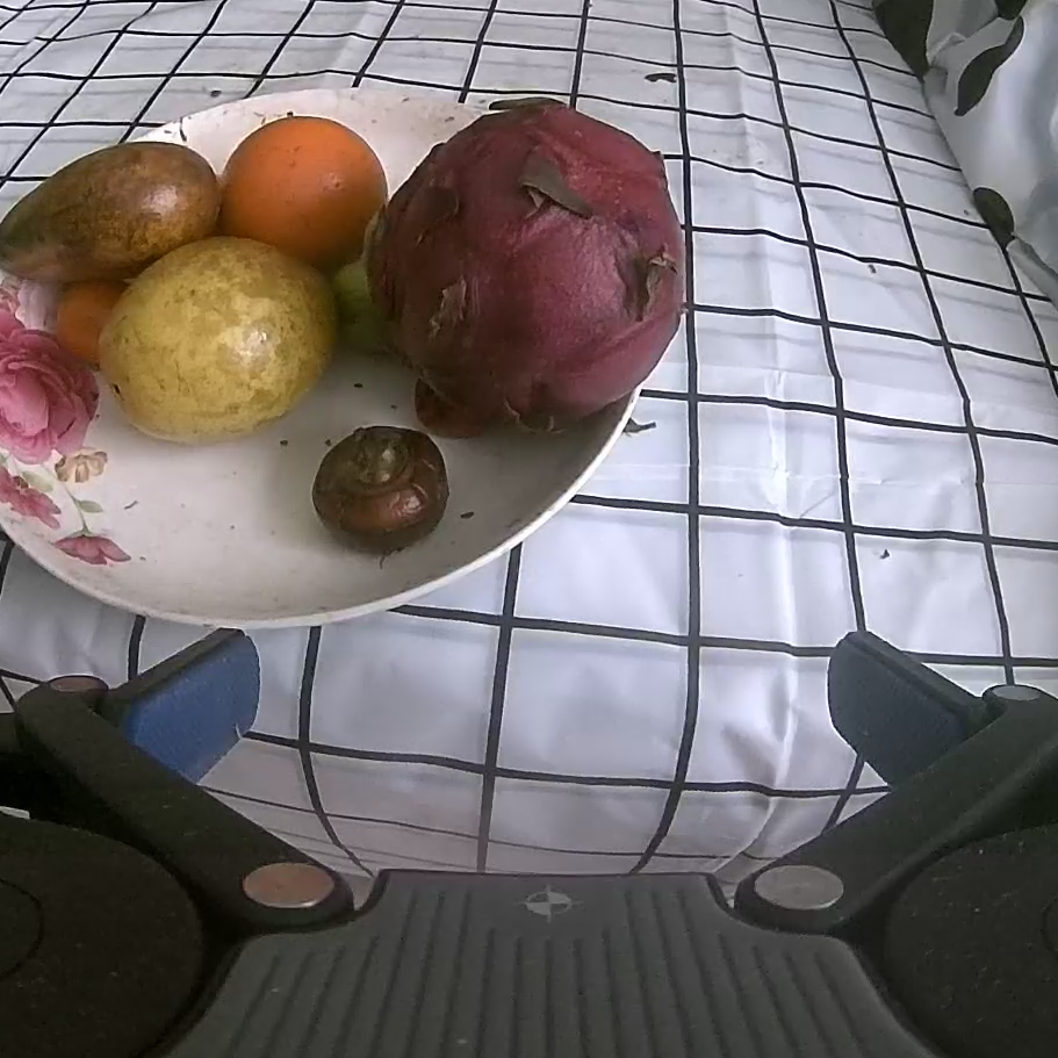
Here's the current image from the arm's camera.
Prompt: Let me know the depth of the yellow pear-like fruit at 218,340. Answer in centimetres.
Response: Maybe 19.5 centimetres.

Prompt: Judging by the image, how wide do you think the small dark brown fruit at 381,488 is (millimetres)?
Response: Somewhere near 33 millimetres.

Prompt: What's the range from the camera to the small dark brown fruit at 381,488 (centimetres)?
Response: Somewhere near 20.3 centimetres.

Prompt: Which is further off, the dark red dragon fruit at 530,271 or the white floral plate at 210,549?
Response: That's the white floral plate.

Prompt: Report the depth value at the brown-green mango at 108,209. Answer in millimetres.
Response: It's 207 millimetres away.

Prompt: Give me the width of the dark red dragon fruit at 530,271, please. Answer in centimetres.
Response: Roughly 7.1 centimetres.

